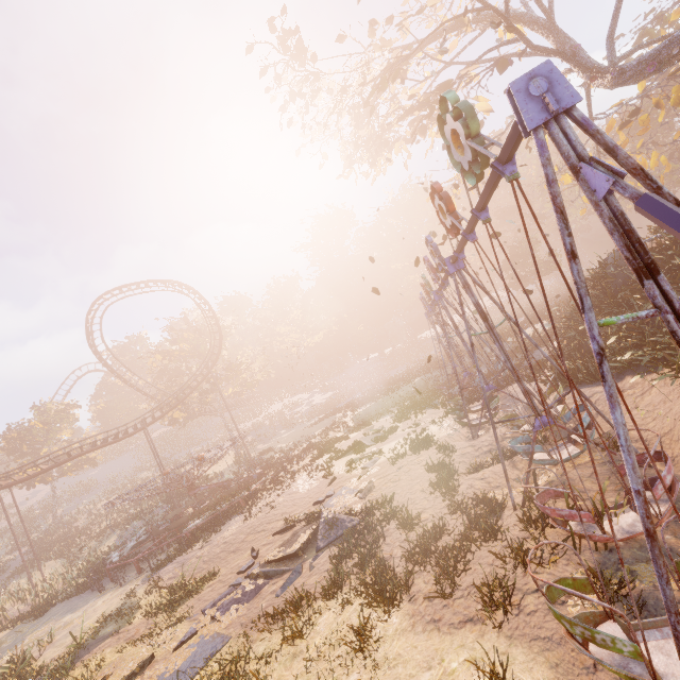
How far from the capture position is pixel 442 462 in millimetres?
12633

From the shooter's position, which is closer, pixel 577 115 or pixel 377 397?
pixel 577 115

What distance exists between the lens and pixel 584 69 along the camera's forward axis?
48.6ft

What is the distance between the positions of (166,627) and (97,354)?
34.3m

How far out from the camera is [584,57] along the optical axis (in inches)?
639

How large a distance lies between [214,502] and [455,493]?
16.8m

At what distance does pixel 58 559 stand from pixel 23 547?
1257 cm

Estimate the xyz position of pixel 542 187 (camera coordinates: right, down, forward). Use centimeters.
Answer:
(3097, -2333, 5203)

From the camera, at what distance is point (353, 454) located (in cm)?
2188

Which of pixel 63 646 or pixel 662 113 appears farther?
pixel 662 113

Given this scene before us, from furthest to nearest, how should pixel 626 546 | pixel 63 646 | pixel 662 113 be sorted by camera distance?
pixel 662 113 > pixel 63 646 > pixel 626 546

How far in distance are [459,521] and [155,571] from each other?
52.0 feet

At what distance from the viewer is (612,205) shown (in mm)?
2590

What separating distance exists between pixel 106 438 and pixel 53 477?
850 inches

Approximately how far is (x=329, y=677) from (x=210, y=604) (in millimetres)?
6715

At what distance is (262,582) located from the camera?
1086cm

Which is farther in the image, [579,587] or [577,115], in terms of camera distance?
[579,587]

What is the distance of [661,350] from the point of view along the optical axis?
34.9 feet

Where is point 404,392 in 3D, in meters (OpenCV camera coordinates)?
(6.31, 5.16, 33.38)

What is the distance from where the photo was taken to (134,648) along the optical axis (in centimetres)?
1021

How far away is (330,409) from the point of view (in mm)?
51312

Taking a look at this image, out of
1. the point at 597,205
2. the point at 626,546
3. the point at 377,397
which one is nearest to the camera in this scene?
the point at 597,205

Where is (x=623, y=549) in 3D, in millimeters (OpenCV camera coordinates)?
(5104, 3783, 6129)
